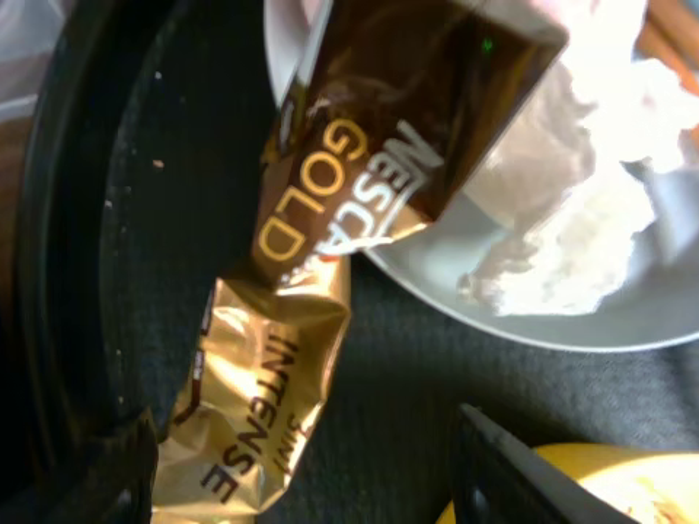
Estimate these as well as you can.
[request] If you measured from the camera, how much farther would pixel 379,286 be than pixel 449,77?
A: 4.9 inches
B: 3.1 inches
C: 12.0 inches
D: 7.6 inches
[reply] B: 3.1 inches
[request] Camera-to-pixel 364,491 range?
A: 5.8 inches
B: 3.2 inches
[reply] A: 5.8 inches
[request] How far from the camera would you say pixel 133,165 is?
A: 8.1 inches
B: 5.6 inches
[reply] B: 5.6 inches
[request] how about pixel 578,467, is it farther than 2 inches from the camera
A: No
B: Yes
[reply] B: Yes
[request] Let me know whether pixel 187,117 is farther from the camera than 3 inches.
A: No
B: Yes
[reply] B: Yes
